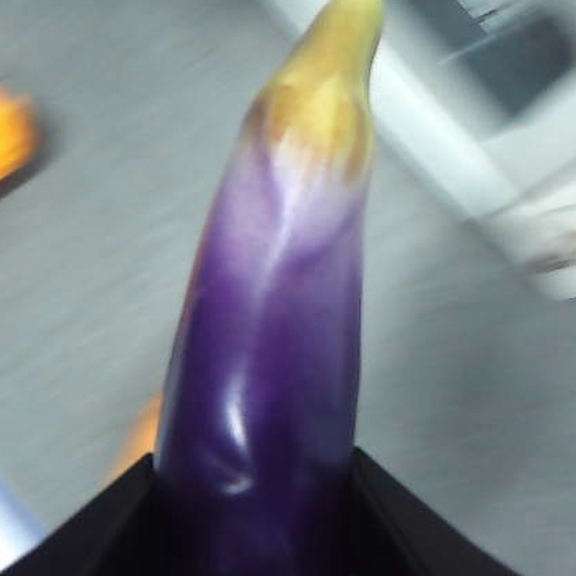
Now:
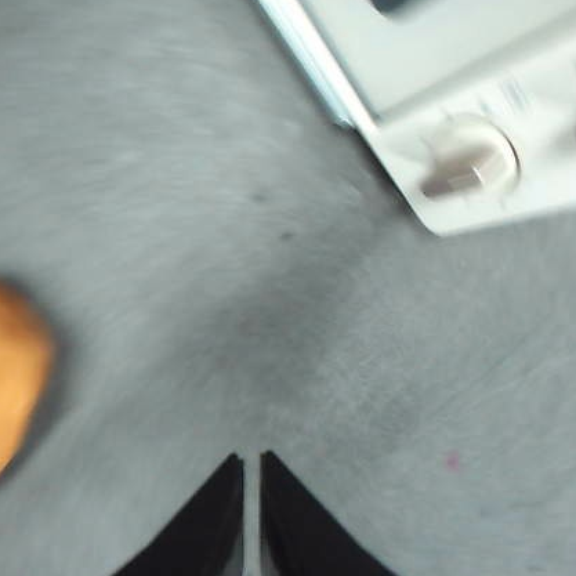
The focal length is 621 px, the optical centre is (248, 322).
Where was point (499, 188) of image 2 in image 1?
out of view
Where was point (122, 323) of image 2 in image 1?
hidden
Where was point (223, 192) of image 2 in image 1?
[390, 281]
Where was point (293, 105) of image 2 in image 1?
[446, 205]
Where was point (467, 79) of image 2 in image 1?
out of view
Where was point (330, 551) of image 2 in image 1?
on the gripper
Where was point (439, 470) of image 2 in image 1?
out of view
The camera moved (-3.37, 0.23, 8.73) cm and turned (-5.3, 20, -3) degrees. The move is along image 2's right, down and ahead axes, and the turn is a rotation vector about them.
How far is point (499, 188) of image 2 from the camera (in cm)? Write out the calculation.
Match in image 1: out of view, so can't triangulate
Depth: about 26.5 cm
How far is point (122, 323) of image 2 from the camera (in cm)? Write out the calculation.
Match in image 1: hidden, so can't triangulate
Depth: about 27.3 cm
